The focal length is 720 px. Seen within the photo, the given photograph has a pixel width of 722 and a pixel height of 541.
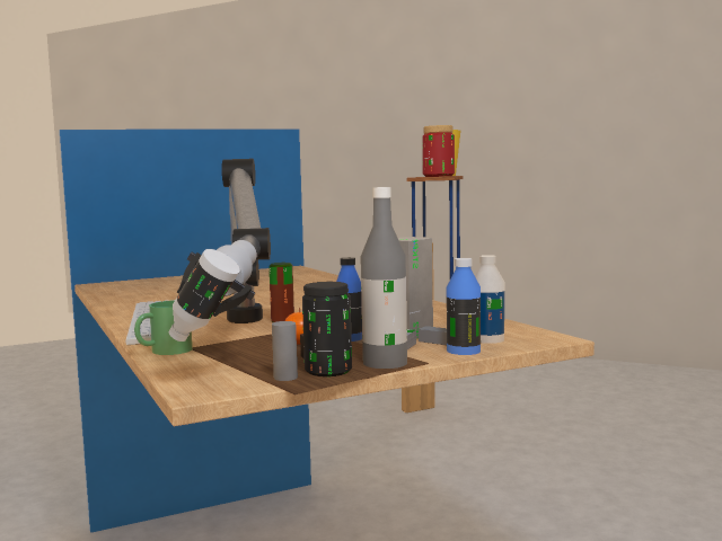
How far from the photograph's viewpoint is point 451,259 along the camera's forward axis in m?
1.50

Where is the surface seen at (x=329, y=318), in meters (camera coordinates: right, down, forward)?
(-0.049, 0.076, 1.139)

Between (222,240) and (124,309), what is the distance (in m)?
0.72

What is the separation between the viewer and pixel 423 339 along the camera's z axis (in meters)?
1.39

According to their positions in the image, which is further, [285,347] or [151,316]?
[151,316]

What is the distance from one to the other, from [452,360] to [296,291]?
86.2cm

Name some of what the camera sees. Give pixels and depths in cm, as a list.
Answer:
- bottle [491, 300]: 136.5 cm
- mug [160, 330]: 131.2 cm
- can [281, 291]: 157.4 cm

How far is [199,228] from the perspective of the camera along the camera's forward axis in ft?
8.01

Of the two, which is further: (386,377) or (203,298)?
(386,377)

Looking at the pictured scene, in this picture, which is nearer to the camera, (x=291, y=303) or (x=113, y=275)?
(x=291, y=303)

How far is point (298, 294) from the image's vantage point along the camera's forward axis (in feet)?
6.50

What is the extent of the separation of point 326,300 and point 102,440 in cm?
156.8

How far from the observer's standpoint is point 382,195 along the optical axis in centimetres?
118.5

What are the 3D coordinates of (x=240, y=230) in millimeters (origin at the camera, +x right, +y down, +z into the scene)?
(-235, -78, 1387)

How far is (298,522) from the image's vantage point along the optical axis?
2.45 meters

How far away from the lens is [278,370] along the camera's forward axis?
1138 mm

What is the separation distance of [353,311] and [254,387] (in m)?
0.34

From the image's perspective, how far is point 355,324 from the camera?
1400mm
